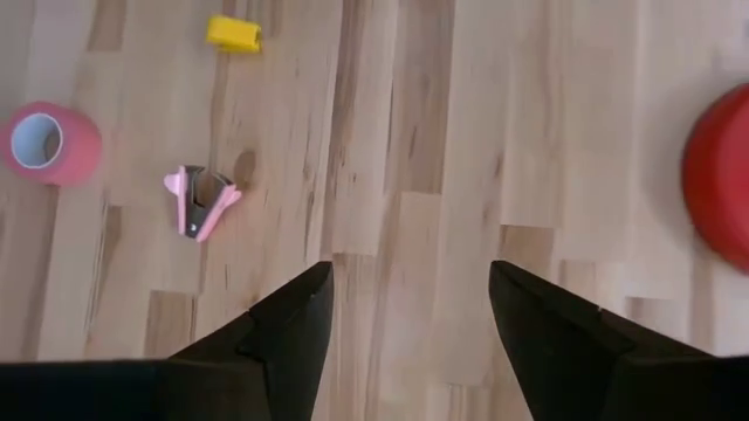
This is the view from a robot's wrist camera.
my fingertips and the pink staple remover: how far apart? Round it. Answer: Estimated at 23 centimetres.
